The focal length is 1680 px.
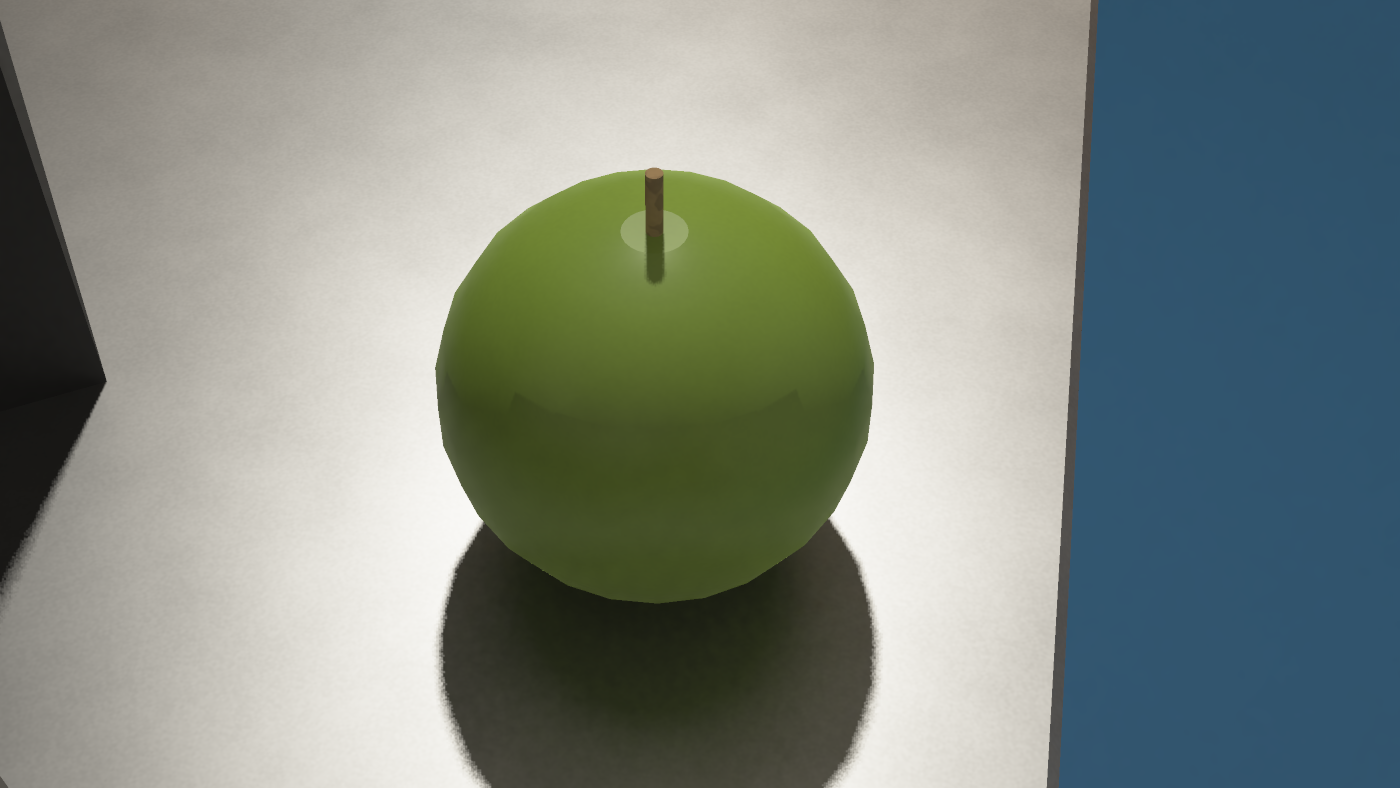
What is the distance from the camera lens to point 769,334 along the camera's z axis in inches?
8.98

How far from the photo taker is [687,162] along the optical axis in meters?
0.343

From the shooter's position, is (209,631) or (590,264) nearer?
(590,264)

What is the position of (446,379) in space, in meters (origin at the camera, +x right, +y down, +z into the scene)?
(-0.036, -0.002, 0.241)

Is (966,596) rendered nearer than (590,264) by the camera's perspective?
No

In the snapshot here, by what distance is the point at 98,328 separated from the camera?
0.306 m

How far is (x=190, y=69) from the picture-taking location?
0.363 meters

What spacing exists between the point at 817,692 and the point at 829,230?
10.8 cm

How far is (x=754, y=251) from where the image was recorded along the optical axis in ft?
0.768

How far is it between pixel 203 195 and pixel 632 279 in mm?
140

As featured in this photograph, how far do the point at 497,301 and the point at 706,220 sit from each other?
3.1 centimetres

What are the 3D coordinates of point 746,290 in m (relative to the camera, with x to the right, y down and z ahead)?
(0.006, -0.014, 0.230)

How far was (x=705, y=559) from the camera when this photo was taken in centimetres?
23.5

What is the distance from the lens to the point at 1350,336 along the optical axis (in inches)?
58.81

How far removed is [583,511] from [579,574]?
0.015 meters

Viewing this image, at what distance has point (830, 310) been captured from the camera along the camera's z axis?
23.7 cm

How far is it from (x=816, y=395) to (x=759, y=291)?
1.6 centimetres

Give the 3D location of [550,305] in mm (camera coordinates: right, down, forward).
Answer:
(-20, -12, 229)

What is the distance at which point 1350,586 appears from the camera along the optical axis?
1.297 metres

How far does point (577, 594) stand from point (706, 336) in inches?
2.36
